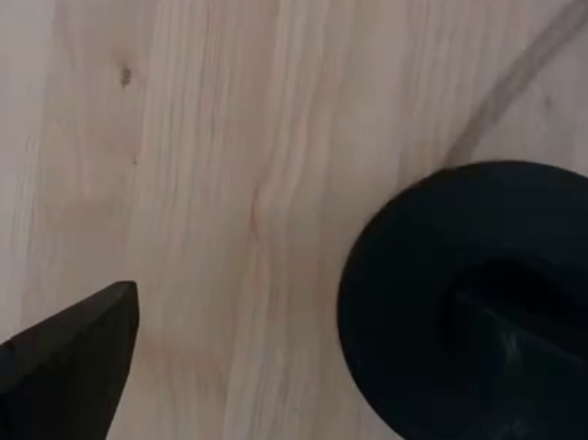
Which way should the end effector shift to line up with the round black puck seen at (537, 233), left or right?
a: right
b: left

a

